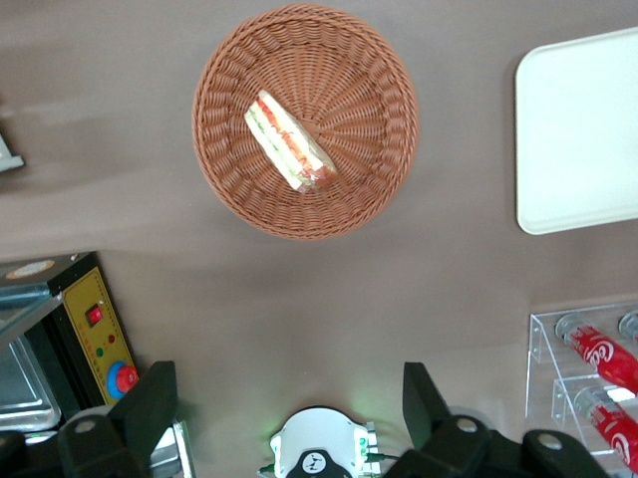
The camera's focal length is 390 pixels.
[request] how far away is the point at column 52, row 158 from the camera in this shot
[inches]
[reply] I'd say 22.3 inches.
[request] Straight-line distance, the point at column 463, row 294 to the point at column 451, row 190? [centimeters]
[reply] Best guess: 18.1 centimeters.
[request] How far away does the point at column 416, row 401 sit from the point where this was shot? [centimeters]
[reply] Roughly 12.5 centimeters.
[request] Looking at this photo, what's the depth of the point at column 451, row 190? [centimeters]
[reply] Estimated at 58.3 centimeters.
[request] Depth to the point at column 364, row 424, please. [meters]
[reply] Approximately 0.735 meters.
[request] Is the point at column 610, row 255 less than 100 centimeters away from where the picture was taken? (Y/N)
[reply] Y
